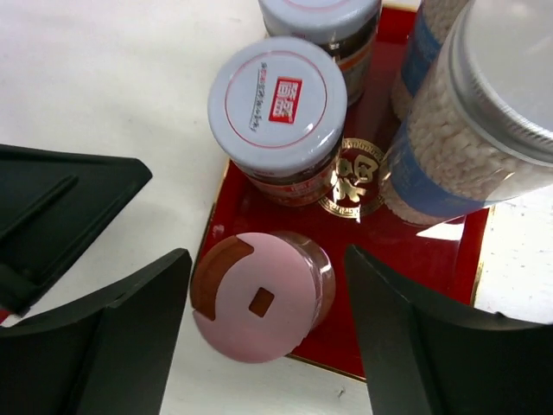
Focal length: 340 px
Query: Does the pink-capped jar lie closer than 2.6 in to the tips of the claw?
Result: yes
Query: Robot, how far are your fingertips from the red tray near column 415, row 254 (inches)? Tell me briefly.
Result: Around 4.5 in to the red tray.
